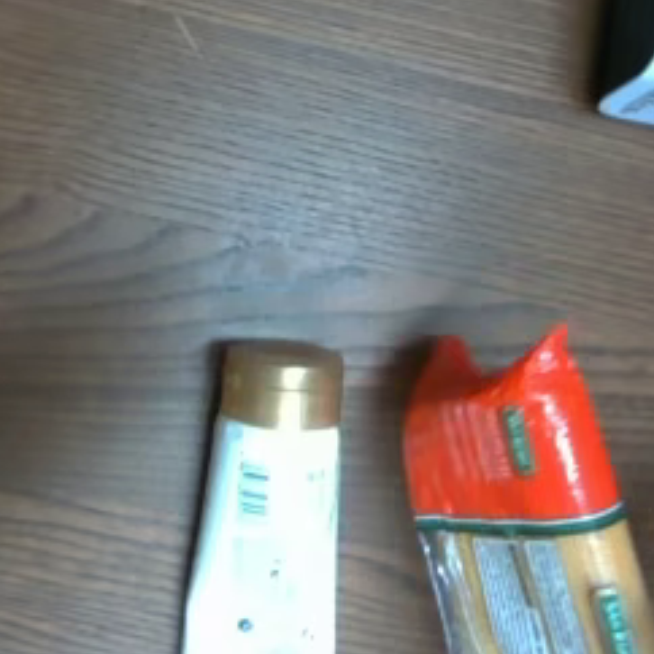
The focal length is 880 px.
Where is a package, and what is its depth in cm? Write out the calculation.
Pixel: (512, 485)
Endpoints: (425, 551), (622, 502)
Size in the image = sqrt((622 - 425)**2 + (551 - 502)**2) = 203 px
True size ~ 7.8 cm
Distance = focal length * true size / size in the image = 880 * 7.8 / 203 = 33.8 cm
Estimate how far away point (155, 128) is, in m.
0.380
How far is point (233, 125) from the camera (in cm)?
38.5
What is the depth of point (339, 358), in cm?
35.9
